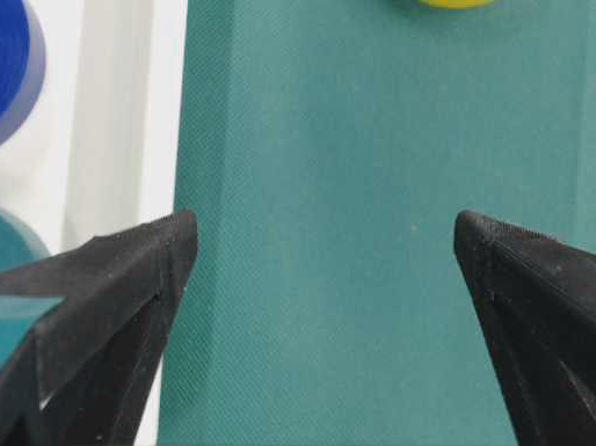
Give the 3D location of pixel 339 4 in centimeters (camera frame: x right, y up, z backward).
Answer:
(1.5, 7.7, -25.8)

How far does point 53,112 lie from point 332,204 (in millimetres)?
99

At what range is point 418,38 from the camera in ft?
0.85

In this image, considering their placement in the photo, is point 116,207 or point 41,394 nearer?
point 41,394

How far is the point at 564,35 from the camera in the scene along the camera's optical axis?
26.2 centimetres

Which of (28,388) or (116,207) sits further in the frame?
(116,207)

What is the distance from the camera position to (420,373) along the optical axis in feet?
0.82

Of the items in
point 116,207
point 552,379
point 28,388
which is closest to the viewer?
point 28,388

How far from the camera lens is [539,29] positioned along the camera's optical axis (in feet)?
0.86

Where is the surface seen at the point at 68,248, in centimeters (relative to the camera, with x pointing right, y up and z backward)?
(-7.6, -0.8, -24.4)

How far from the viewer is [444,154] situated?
0.26 metres

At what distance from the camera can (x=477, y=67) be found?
259 mm

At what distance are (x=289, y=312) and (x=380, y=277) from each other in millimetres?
33

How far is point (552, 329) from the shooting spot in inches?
4.49

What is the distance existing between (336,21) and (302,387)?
0.416 ft

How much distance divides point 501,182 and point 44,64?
6.34 inches

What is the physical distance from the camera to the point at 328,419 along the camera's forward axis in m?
0.25

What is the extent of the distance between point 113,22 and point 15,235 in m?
0.08

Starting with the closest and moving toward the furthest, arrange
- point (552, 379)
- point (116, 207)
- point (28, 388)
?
point (28, 388)
point (552, 379)
point (116, 207)

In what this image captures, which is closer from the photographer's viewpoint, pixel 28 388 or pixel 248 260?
pixel 28 388

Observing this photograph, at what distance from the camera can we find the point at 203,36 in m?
0.25

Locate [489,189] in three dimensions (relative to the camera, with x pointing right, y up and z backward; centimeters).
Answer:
(6.7, 1.2, -25.6)
